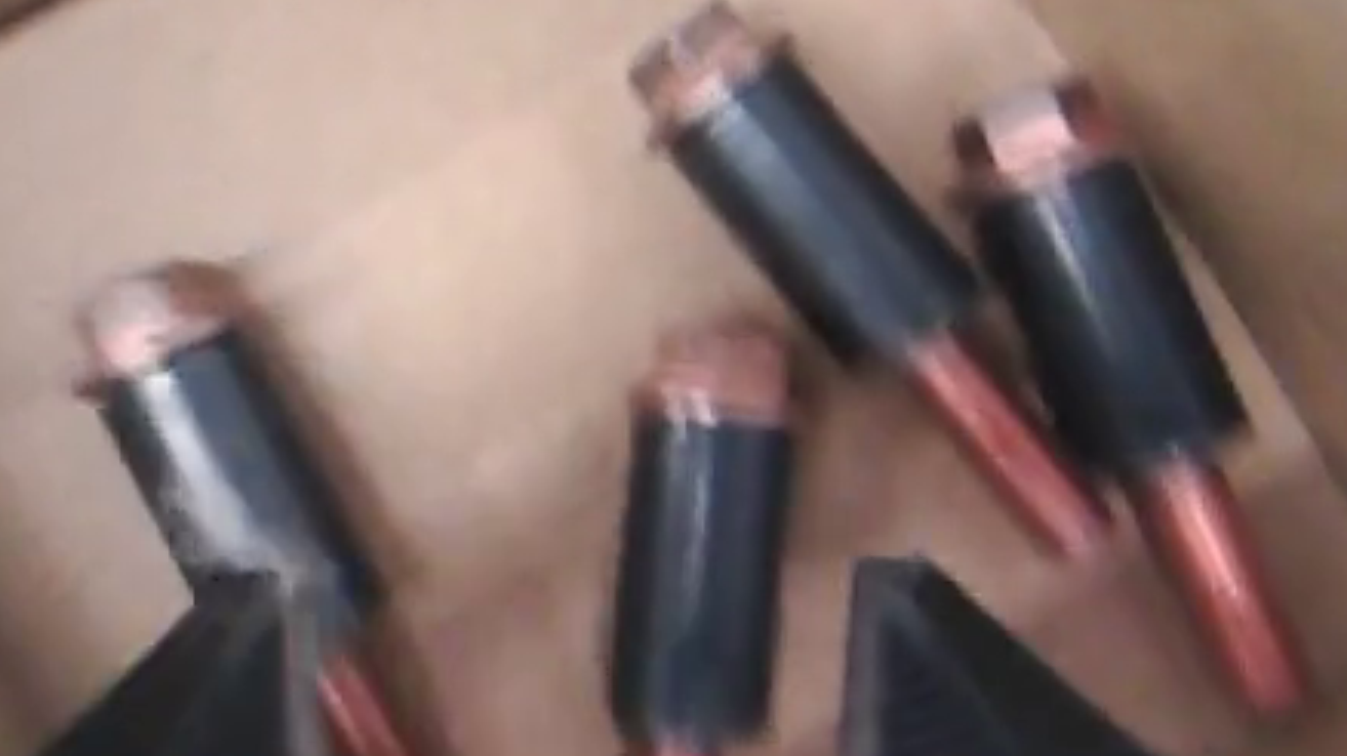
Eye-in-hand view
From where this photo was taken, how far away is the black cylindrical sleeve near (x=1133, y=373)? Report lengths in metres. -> 0.18 m.
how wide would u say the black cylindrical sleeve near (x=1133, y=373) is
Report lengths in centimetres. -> Close to 2 cm.
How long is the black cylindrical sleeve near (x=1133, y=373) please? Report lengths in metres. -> I'd guess 0.03 m.
